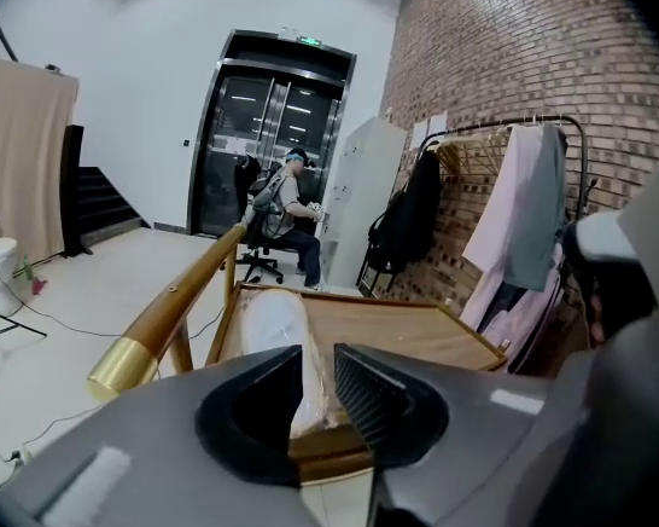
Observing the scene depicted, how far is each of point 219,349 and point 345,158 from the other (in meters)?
2.405

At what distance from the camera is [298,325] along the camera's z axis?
29.0 centimetres

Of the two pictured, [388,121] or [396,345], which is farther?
[388,121]

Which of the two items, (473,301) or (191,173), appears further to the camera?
(191,173)

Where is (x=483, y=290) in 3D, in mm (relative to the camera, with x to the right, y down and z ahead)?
(574, 103, 576)

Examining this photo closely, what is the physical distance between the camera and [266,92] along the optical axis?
197.0cm

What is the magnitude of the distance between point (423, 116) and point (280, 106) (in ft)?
6.488

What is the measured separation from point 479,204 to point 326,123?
8.121 ft

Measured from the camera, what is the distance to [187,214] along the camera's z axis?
86.76 inches

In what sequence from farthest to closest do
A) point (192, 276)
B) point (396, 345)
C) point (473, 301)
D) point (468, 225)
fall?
point (468, 225), point (473, 301), point (396, 345), point (192, 276)

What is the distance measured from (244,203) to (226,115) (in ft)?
5.829

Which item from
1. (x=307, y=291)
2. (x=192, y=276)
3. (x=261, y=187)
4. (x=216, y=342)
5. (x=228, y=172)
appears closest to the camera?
(x=192, y=276)

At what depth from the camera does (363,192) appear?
5.851ft

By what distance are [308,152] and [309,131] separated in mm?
338

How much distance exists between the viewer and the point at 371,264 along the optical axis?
1.343 meters

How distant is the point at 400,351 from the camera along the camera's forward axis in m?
0.341

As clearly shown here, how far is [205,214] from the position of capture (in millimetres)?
2440

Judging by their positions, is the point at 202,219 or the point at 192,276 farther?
the point at 202,219

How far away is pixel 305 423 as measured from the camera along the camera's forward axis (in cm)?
14.5

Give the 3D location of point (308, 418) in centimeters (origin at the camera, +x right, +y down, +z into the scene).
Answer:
(-1.8, 15.5, 15.0)

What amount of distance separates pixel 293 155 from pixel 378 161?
0.845 metres

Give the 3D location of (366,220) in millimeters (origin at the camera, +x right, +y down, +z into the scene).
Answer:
(392, -452, 1893)

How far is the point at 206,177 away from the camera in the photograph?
2.237 metres
